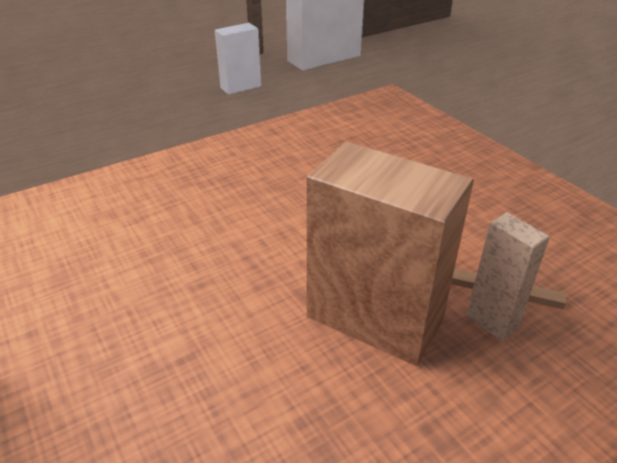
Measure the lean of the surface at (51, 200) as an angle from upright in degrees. 90°
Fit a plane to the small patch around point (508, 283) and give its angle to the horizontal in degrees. 90°
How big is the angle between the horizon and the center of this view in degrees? 39°
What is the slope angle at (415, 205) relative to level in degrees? 2°
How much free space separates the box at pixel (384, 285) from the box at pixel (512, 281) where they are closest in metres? 0.017 m
